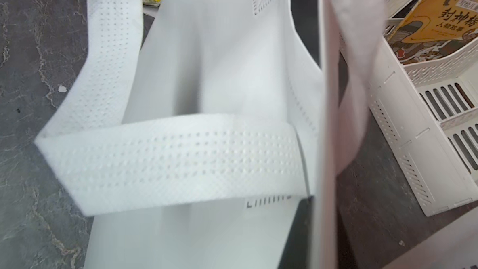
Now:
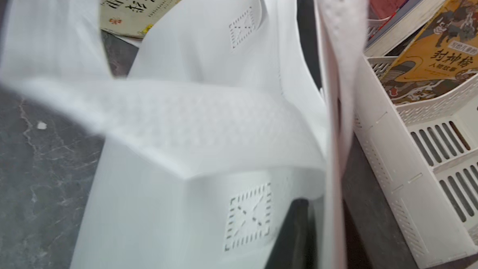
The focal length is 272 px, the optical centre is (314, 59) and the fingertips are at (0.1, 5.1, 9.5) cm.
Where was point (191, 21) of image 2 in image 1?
out of view
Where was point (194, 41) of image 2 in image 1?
[210, 11]
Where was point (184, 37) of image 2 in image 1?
[199, 7]
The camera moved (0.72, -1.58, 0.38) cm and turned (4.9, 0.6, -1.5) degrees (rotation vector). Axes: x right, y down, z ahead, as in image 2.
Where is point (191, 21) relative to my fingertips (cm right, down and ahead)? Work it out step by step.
Same point in image 1: out of view, so can't triangulate
Depth by eye ≈ 25.6 cm
Right of the camera ≈ -11.6 cm
Down from the camera ≈ -3.3 cm
From the fingertips = (right, down, depth) − fingertips = (-11.6, -3.3, 25.6) − (0.1, 5.1, 9.5) = (-11.7, -8.4, 16.1) cm
Would the fingertips close on that exact spot? no
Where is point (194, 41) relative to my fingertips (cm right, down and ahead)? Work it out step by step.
Same point in image 1: (210, 11)
Lens distortion: small, but non-square pixels can throw off triangulation
Depth by eye ≈ 24.3 cm
Right of the camera ≈ -10.8 cm
Down from the camera ≈ -1.4 cm
From the fingertips = (right, down, depth) − fingertips = (-10.8, -1.4, 24.3) − (0.1, 5.1, 9.5) = (-10.9, -6.5, 14.8) cm
Would the fingertips close on that exact spot? no
